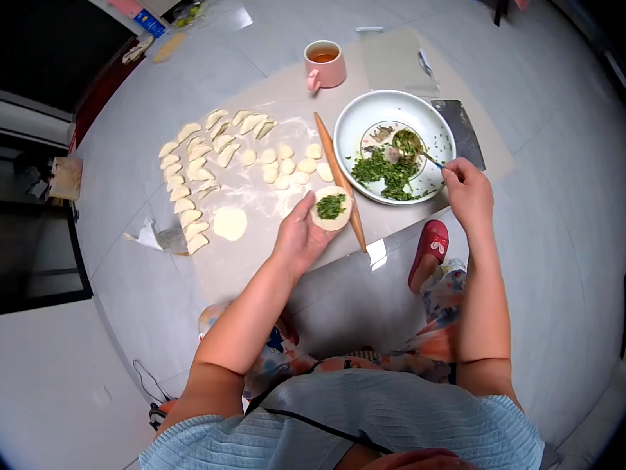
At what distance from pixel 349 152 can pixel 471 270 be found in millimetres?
321

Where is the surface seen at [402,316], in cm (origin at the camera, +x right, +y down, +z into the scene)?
(30.5, 27.4, 75.2)

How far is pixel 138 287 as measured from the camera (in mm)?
947

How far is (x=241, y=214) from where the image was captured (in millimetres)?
519

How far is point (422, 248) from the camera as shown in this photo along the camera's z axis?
0.741 metres

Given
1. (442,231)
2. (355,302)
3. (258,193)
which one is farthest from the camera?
(355,302)

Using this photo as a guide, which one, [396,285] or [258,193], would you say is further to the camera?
[396,285]

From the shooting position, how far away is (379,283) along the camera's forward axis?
30.92 inches

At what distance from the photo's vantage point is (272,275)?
1.081ft

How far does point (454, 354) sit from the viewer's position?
332 millimetres

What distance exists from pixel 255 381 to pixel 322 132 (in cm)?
51.9

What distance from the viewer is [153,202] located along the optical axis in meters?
0.972

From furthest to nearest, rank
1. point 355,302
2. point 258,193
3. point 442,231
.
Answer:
point 355,302 → point 442,231 → point 258,193

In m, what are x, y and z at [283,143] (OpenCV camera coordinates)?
(-0.064, -0.202, 0.506)

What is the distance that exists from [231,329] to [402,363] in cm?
35.3

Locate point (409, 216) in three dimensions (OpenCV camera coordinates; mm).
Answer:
(191, -38, 455)

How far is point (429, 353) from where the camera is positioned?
1.269 ft

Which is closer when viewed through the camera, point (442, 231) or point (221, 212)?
point (221, 212)

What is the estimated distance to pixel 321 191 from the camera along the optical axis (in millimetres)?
389

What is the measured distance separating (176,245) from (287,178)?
1.508ft

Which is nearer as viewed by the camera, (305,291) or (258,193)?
(258,193)

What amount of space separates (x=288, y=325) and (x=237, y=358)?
44.3 centimetres

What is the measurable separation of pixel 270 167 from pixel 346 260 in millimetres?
436
